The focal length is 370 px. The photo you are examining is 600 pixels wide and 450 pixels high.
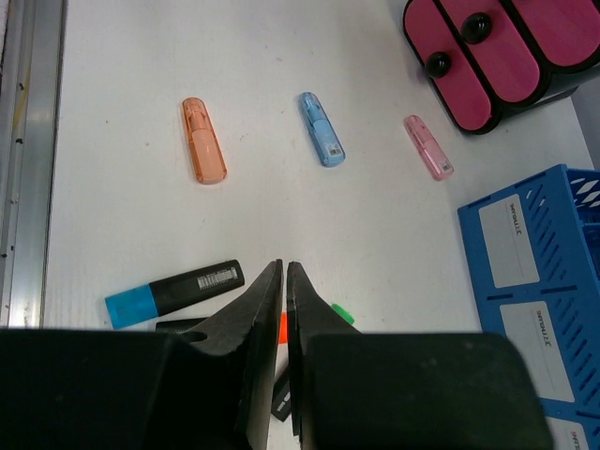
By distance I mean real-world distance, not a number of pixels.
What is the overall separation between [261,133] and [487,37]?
26.5 centimetres

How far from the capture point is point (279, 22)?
1.371 ft

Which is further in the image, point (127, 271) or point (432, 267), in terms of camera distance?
point (432, 267)

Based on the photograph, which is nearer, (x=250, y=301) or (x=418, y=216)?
(x=250, y=301)

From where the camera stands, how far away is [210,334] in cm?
7.8

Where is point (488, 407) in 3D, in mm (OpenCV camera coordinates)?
(16, 15, 30)

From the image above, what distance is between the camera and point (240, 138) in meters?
0.359

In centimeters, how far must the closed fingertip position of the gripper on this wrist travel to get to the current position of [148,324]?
18.1

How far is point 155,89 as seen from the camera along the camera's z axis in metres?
0.342

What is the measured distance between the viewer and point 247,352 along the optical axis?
6.3 cm

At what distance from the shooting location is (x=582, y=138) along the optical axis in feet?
1.851

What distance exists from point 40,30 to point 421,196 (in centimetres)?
40.7

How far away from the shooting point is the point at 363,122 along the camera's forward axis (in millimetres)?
419

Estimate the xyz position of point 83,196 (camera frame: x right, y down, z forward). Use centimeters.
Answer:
(-17.5, -2.8, 29.4)

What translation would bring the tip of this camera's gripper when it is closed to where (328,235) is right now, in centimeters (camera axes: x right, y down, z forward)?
(3.4, -1.1, 21.3)

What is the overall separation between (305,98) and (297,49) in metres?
0.073

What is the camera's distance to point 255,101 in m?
0.377

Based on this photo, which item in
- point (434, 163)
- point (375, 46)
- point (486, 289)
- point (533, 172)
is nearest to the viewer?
point (486, 289)

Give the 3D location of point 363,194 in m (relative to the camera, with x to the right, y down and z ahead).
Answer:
(0.067, -0.038, 0.391)

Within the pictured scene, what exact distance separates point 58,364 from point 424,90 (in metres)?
0.511

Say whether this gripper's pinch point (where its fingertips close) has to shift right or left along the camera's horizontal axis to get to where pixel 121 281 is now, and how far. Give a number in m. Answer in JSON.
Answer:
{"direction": "left", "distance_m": 0.134}

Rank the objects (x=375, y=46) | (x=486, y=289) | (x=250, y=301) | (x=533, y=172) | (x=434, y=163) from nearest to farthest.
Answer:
(x=250, y=301) → (x=486, y=289) → (x=434, y=163) → (x=375, y=46) → (x=533, y=172)

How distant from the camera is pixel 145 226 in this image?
0.305m

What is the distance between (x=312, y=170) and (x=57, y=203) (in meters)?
0.227

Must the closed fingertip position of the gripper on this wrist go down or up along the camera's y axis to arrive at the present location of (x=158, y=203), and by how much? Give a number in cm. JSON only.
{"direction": "up", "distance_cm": 3.9}

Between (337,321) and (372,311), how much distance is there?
0.278 meters
